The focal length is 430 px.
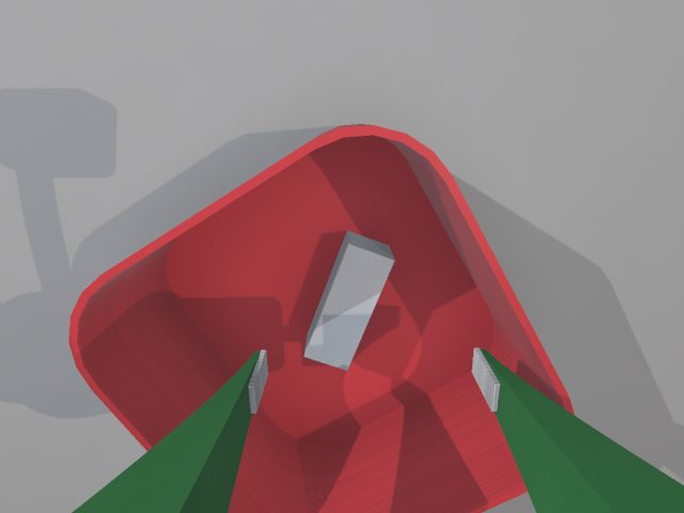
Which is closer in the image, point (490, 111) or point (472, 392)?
point (490, 111)

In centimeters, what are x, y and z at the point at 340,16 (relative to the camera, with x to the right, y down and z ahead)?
(-0.1, -11.0, 19.8)

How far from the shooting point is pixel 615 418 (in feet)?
0.866

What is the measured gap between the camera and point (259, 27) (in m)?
0.200

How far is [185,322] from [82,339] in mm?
76

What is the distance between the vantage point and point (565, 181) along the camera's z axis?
22.1 cm

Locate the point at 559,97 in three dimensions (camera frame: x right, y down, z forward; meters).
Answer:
(0.105, -0.077, 0.209)

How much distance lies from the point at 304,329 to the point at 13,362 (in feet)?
0.558

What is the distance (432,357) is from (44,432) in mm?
239

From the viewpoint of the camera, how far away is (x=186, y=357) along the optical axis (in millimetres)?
216

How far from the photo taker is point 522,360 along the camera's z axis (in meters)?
0.205

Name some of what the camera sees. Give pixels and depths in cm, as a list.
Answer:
- bin (269, 299): 23.6 cm
- block (348, 300): 20.8 cm

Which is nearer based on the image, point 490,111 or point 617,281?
point 490,111

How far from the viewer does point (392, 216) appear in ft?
0.732

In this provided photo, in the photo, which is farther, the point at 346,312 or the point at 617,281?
the point at 617,281

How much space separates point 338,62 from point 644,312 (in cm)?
21.4

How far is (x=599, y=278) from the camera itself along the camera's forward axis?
0.778 ft

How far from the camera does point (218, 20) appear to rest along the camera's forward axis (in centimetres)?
19.9
